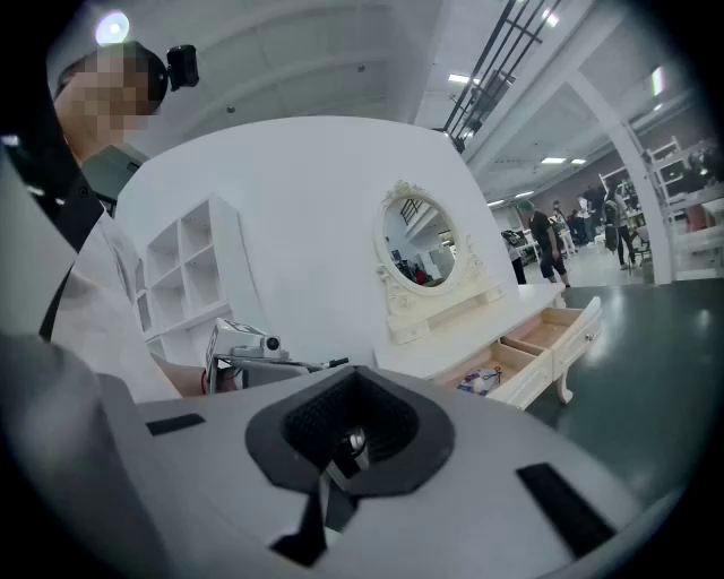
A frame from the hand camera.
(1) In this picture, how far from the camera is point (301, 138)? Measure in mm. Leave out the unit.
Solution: 979
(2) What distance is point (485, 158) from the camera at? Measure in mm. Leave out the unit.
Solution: 2109
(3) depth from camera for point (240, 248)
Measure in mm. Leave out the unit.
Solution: 916
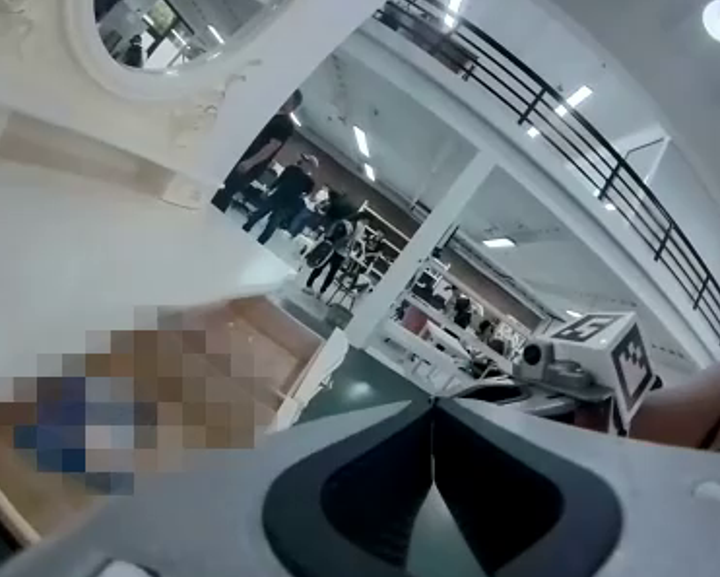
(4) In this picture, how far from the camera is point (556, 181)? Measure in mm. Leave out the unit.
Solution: 2362
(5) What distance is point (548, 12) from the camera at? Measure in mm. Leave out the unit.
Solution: 2140
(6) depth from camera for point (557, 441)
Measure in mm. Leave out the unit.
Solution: 63
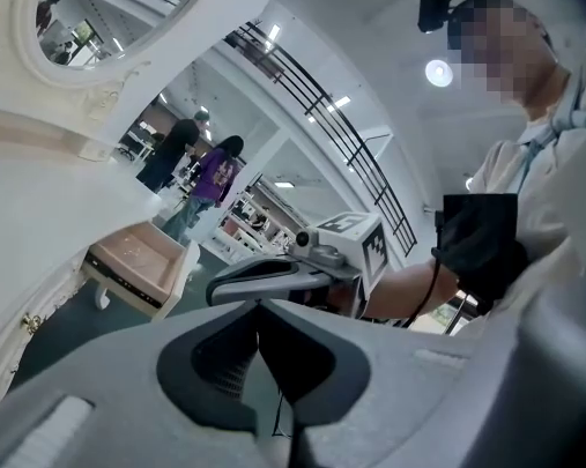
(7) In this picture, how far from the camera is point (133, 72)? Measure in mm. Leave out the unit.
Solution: 294
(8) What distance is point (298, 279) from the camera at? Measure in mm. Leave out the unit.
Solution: 150
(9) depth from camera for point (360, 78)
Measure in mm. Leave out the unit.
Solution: 2811
